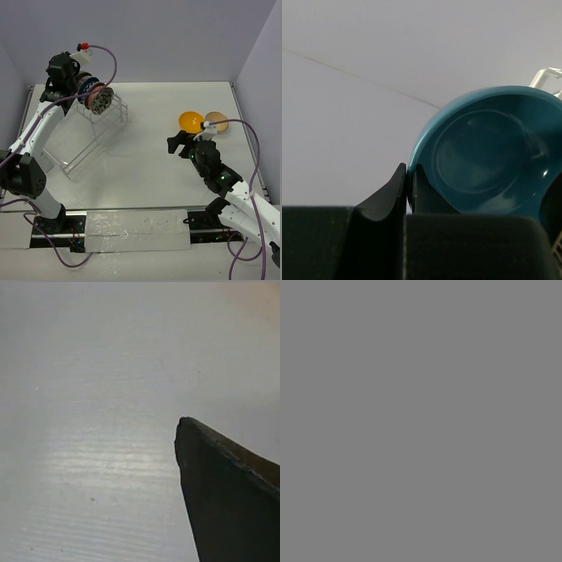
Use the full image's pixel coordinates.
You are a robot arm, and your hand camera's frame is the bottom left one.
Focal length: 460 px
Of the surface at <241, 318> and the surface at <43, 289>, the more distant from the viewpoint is the surface at <43, 289>.
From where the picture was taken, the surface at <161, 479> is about 328 millimeters away.
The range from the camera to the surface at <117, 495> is 333 millimeters.
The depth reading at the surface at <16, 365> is 382 millimeters.
